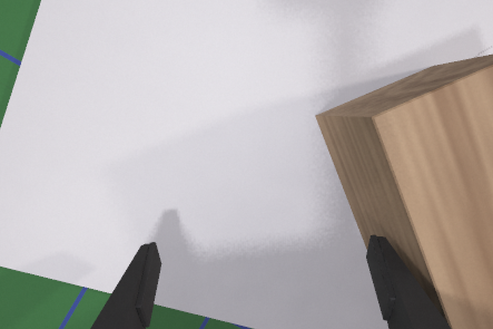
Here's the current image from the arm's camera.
> If the hand keeps moving straight where it points, how far until the fingertips are level with pixel (435, 121), in mm? Roughly is fine. Don't use digits.
Five millimetres
> Give the lateral move that would center the gripper on the block located at (491, 222). (in mm) Roughly is fine. Don't use digits.
Right by sixty-one millimetres
> left or right for pixel (435, 121)
Right
